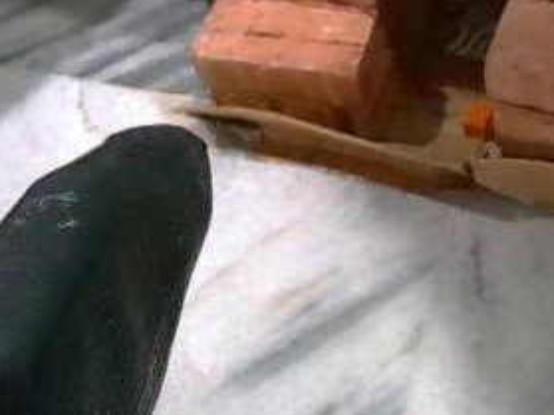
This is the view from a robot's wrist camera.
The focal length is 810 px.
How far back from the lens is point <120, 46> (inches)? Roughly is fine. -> 46 in.
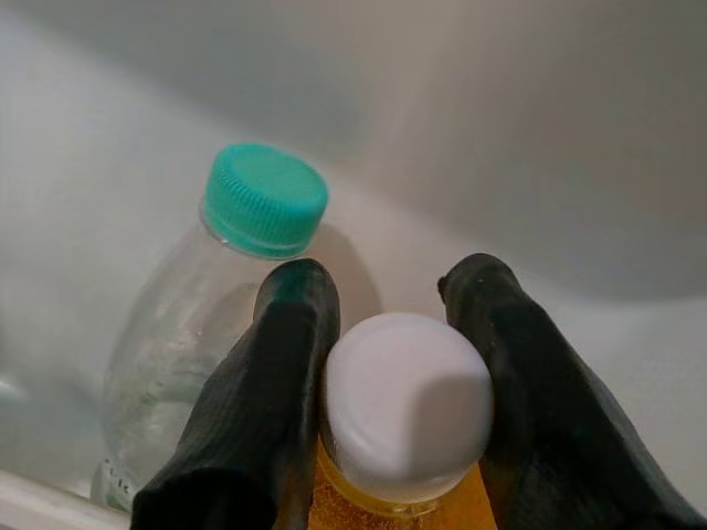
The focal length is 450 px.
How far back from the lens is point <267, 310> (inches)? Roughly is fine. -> 3 in.
